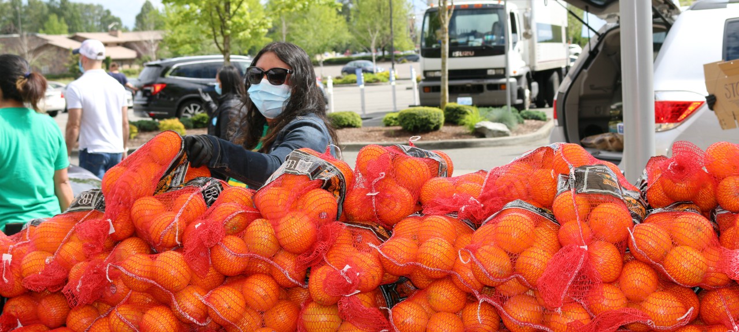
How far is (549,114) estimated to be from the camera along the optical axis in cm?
1759

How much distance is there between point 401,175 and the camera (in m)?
2.09

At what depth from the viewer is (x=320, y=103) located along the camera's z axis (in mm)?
3252

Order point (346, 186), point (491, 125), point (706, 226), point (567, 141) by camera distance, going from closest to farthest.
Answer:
point (706, 226) < point (346, 186) < point (567, 141) < point (491, 125)

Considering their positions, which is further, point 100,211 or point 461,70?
point 461,70

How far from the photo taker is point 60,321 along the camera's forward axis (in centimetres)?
214

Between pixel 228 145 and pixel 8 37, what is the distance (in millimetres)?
89785

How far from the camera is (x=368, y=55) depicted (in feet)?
245

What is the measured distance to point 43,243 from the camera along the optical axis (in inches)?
83.3

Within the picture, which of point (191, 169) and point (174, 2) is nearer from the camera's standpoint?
point (191, 169)

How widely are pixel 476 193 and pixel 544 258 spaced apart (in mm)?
389

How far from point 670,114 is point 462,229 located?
3635 mm

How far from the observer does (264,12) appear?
18.8 meters

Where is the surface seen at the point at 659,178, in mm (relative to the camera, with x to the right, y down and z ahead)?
(901, 40, 1935)

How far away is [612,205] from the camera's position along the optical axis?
1767 mm

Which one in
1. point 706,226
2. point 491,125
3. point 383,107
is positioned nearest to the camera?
point 706,226

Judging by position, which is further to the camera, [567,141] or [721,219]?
[567,141]

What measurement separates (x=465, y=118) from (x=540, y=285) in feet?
41.1

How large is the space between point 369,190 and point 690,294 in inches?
39.2

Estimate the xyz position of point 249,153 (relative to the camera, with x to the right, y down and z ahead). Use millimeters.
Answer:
(-472, -50, 2438)

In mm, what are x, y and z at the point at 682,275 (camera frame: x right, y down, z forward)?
(849, 297, 1684)

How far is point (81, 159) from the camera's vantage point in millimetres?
6516

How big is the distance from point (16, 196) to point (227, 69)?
3281 mm
